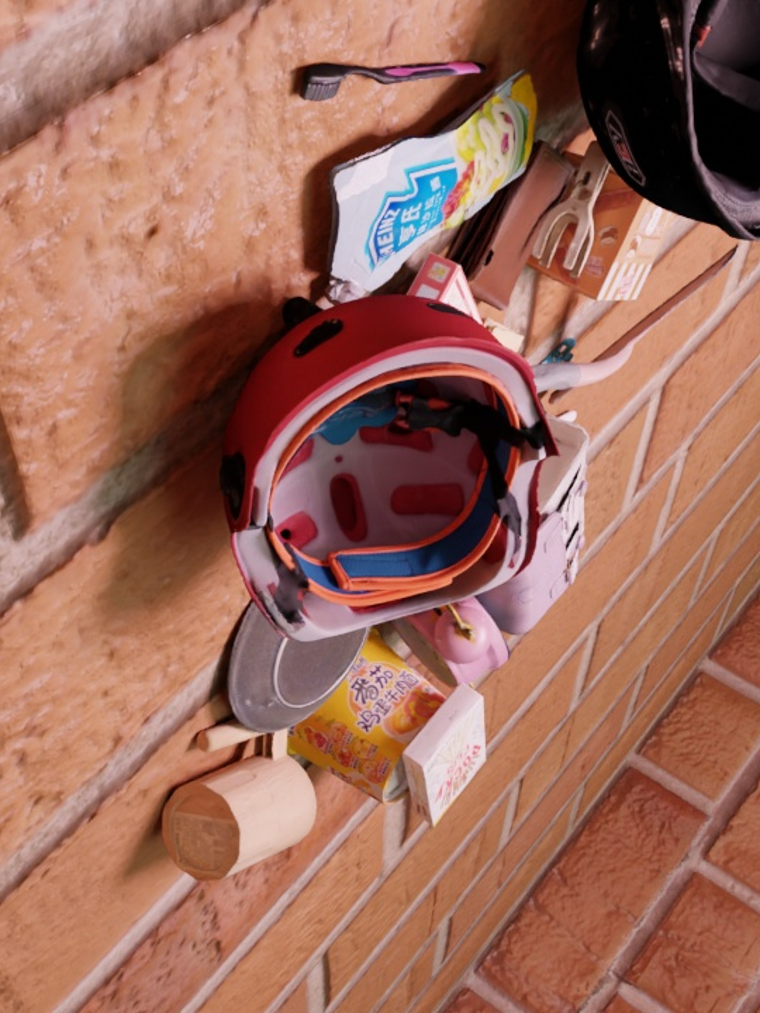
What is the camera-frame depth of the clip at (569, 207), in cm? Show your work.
Opposite edges: (596, 140), (545, 272)
Real span across the view ~ 10.8 cm
Span in the image = sqrt((596 - 545)**2 + (272 - 140)**2) = 142 px
Focal length ~ 1290 px
Distance from the camera = focal length * real span / span in the image = 1290 * 10.8 / 142 = 98.1 cm
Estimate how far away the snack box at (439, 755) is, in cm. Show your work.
Opposite edges: (484, 698), (410, 791)
Real span across the view ~ 10.7 cm
Span in the image = sqrt((484 - 410)**2 + (791 - 698)**2) = 119 px
Distance from the camera = focal length * real span / span in the image = 1290 * 10.7 / 119 = 116.0 cm
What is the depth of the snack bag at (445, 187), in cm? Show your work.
Opposite edges: (526, 72), (331, 298)
Real span across the view ~ 18.9 cm
Span in the image = sqrt((526 - 331)**2 + (298 - 72)**2) = 298 px
Distance from the camera = focal length * real span / span in the image = 1290 * 18.9 / 298 = 81.8 cm
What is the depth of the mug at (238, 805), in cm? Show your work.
Opposite edges: (165, 848), (309, 776)
Real span across the view ~ 13.0 cm
Span in the image = sqrt((309 - 165)**2 + (848 - 776)**2) = 161 px
Distance from the camera = focal length * real span / span in the image = 1290 * 13.0 / 161 = 104.2 cm
